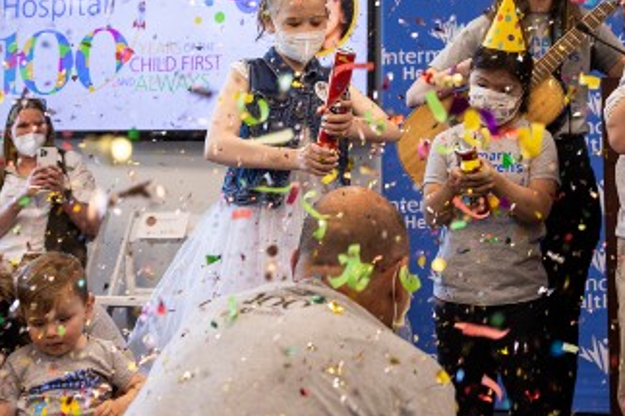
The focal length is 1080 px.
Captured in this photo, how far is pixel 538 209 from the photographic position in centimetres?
296

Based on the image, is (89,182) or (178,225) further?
(178,225)

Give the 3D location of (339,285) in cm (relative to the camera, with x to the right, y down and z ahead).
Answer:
(4, 12, 163)

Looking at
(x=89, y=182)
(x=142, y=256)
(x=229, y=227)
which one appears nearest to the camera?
(x=229, y=227)

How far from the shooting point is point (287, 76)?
113 inches

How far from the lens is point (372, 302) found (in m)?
1.65

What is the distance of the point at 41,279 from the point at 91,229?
6.31 ft

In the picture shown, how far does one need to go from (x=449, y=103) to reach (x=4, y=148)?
2.08m

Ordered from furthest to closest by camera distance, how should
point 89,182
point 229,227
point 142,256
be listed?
point 142,256, point 89,182, point 229,227

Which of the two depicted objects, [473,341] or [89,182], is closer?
[473,341]

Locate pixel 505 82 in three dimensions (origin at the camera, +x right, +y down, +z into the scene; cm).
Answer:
(55, -36, 303)

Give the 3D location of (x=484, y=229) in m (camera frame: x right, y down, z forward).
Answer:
(0.49, 0.06, 3.05)

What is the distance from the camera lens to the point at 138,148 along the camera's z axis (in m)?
5.76

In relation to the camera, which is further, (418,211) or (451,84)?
(418,211)

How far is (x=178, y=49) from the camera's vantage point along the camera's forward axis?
5566mm

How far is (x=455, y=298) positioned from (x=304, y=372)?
5.44ft

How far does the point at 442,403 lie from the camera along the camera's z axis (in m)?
1.52

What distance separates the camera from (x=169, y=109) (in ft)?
18.3

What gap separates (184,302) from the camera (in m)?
3.09

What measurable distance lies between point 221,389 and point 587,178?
6.43 feet

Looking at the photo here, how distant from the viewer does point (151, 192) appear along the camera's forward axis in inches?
228

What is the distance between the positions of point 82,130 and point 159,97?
46 centimetres

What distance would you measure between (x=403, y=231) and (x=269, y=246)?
1139mm
